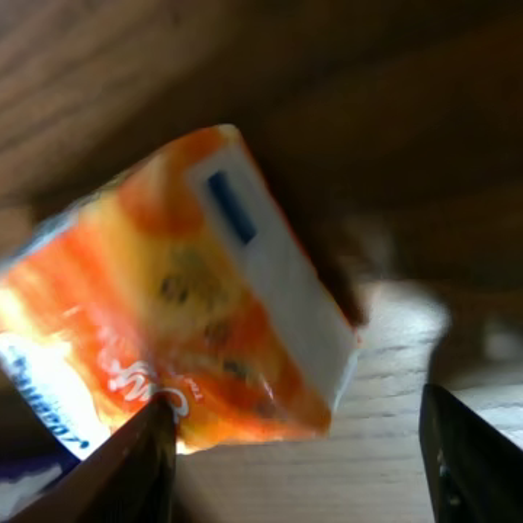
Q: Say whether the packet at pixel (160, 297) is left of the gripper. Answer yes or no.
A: Yes.
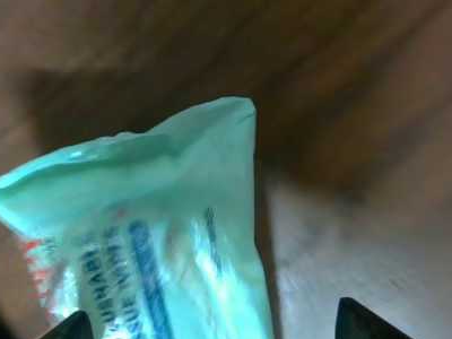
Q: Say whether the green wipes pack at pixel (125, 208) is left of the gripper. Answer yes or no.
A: Yes.
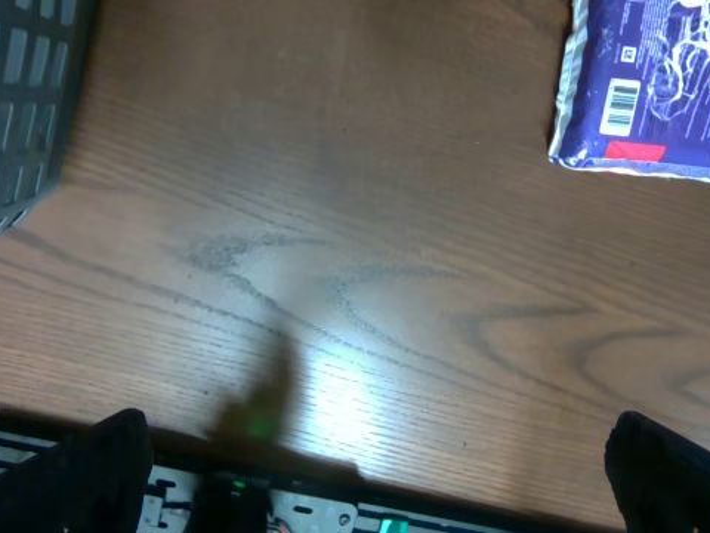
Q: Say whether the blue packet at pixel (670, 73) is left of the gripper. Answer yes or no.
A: No.
